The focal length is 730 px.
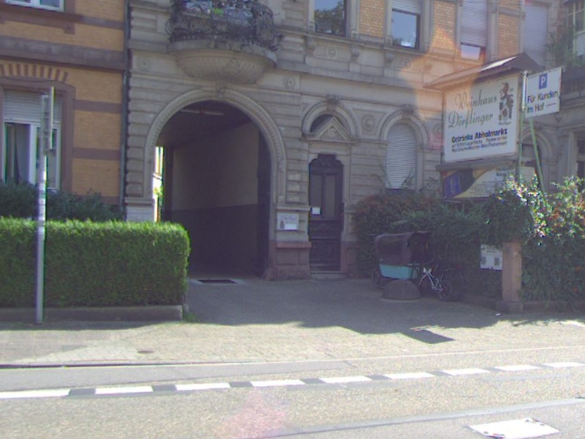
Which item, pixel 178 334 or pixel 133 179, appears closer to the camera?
pixel 178 334

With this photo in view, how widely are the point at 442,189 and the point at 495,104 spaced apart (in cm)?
241

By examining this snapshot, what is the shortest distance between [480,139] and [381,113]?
486cm

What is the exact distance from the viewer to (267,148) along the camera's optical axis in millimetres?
17817

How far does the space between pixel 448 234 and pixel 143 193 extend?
6740 millimetres

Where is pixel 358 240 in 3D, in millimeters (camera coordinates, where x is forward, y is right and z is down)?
(18360, 1685, 506)

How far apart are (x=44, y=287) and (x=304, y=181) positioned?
8.73 meters

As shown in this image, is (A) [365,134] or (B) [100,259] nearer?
(B) [100,259]

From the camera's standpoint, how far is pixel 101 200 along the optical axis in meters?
16.0

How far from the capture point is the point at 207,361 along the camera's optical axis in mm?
8397

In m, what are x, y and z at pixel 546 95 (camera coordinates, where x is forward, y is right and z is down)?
(12.59, 4.53, -2.13)

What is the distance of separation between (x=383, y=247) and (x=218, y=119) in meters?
8.28

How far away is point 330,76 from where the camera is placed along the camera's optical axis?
18.4 meters

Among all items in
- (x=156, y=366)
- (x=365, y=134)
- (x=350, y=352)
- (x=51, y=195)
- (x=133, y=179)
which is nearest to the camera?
(x=156, y=366)

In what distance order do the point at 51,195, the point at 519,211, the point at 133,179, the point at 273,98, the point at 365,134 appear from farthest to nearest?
the point at 365,134 → the point at 273,98 → the point at 133,179 → the point at 51,195 → the point at 519,211

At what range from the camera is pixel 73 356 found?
27.8 feet

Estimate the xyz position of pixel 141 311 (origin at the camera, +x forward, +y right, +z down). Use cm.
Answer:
(1088, -215, 127)

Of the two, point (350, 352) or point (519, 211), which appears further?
point (519, 211)

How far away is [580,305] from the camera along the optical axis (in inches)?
541

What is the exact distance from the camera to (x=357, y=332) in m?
10.5

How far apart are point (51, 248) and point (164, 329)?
1.87 metres

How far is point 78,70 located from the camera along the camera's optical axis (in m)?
16.1

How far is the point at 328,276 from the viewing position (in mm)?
17593
